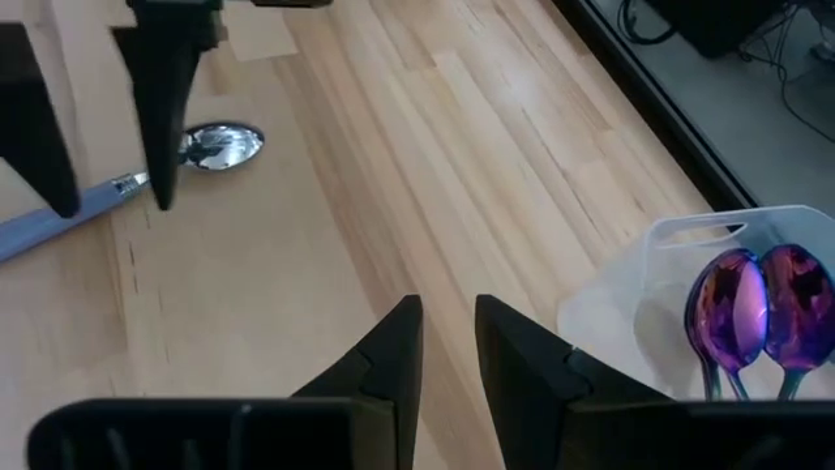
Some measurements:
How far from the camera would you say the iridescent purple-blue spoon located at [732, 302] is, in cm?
Close to 22.7 centimetres.

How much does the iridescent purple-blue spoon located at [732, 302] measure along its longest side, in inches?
around 3.0 inches

